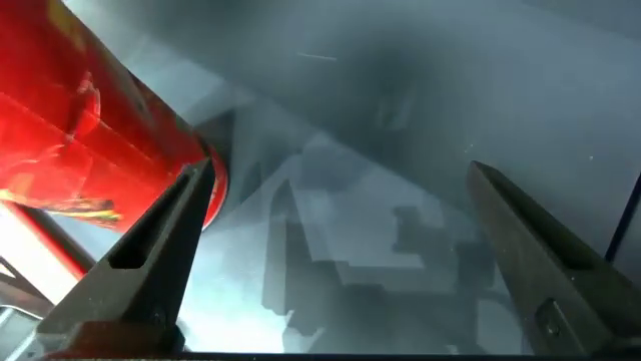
Question: How far does the camera sit from the point at (262, 190)? Answer in a sentence.
Answer: From the look of it, the point at (262, 190) is 20.3 centimeters from the camera.

Question: How far does the camera sit from the point at (249, 206)? Answer in a sentence.
Answer: From the look of it, the point at (249, 206) is 20.1 centimeters from the camera.

Question: How far does the camera sit from the point at (558, 336)? Answer in a sentence.
Answer: From the look of it, the point at (558, 336) is 7.4 centimeters from the camera.

Question: How far does the camera sit from the point at (417, 142)? Answer in a sentence.
Answer: From the look of it, the point at (417, 142) is 20.4 centimeters from the camera.

Question: How far does the camera sit from the point at (456, 160)? Answer in a sentence.
Answer: From the look of it, the point at (456, 160) is 19.7 centimeters from the camera.

Question: How far does the camera sit from the point at (124, 21)? Answer in a sentence.
Answer: From the look of it, the point at (124, 21) is 28.0 centimeters from the camera.

Question: Please compute the straight-line distance between the point at (124, 21) and the point at (417, 142). Answer in a sentence.
Answer: The distance of the point at (124, 21) from the point at (417, 142) is about 26.6 centimeters.

